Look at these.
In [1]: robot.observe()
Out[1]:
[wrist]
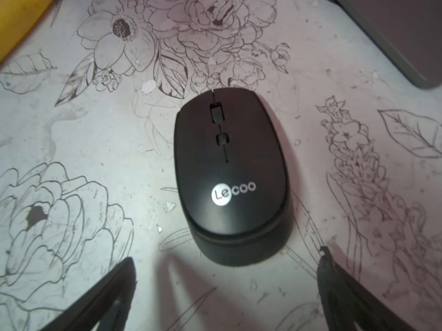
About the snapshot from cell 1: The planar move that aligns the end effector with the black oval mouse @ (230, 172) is 0cm right and 4cm up.
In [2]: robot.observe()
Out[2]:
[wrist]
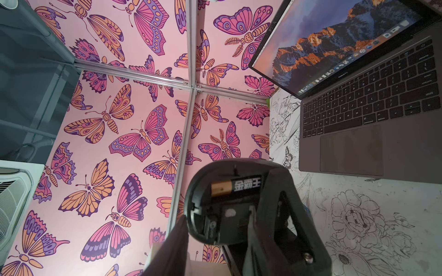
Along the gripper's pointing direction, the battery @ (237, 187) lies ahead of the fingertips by 2cm.
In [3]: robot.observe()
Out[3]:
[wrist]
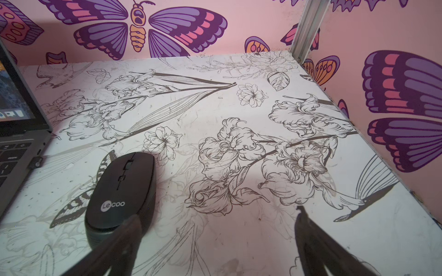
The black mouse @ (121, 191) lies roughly 11cm from the fingertips.
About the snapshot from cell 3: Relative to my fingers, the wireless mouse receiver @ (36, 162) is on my left.
